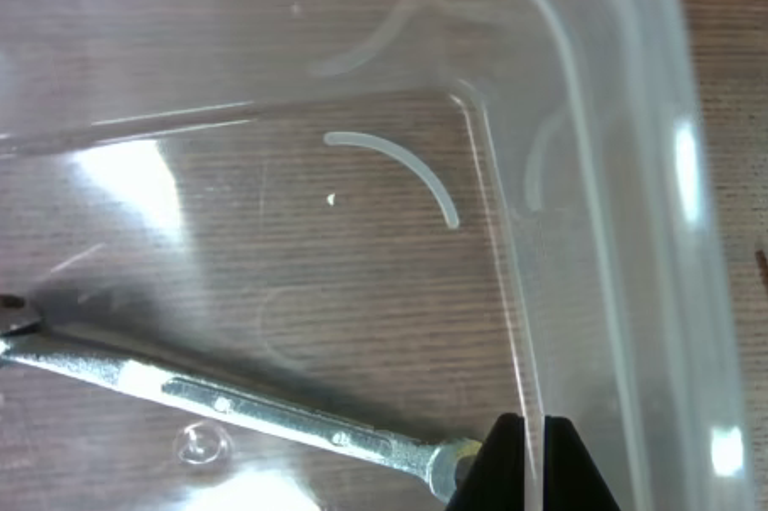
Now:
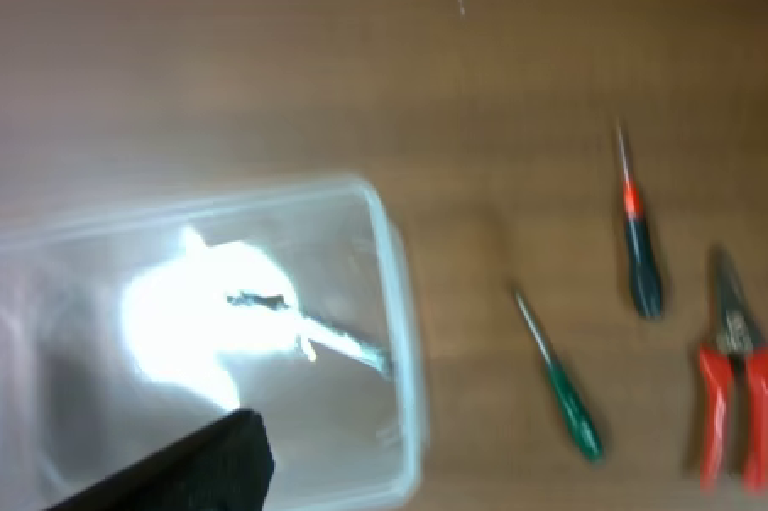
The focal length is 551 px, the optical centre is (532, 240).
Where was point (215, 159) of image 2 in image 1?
out of view
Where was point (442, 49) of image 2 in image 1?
out of view
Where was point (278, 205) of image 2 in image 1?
[51, 1]
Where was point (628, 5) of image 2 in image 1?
out of view
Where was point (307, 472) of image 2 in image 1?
out of view
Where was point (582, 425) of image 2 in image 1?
out of view
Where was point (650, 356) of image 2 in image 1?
out of view
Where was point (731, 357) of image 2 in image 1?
out of view
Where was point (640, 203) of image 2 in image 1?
out of view
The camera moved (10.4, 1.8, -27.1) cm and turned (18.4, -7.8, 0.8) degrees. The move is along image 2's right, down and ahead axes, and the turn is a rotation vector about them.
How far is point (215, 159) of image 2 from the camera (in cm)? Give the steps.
Same point in image 1: out of view, so can't triangulate
Depth ≈ 42.1 cm
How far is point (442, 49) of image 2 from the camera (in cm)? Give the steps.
Same point in image 1: out of view, so can't triangulate
Depth ≈ 43.4 cm
